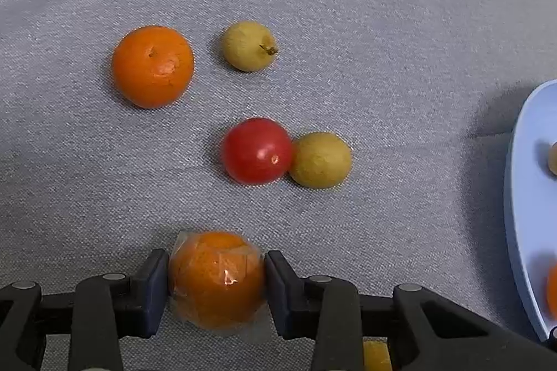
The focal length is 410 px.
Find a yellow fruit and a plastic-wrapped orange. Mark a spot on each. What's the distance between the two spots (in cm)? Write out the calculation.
Yellow fruit: at (250, 48), depth ≈ 19.8 cm
Plastic-wrapped orange: at (216, 273), depth ≈ 12.9 cm
Gap across the image ≈ 9.3 cm
Depth gap = 19.8 - 12.9 = 6.9 cm
Straight-line distance = √(gap across the image² + depth gap²) = √(9.3² + 6.9²) = 11.6 cm
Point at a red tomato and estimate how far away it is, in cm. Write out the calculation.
Location: (256, 151)
Edges: (221, 150), (293, 150)
Size in pixels = 293 - 221 = 72 px
Actual size ≈ 3.1 cm
Distance = focal length × actual size / size in pixels = 410 × 3.1 / 72 = 17.7 cm
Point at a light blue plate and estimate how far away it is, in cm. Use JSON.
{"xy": [555, 218], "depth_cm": 19.2}
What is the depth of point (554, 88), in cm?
20.4
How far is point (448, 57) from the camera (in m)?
0.23
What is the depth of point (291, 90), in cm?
21.3
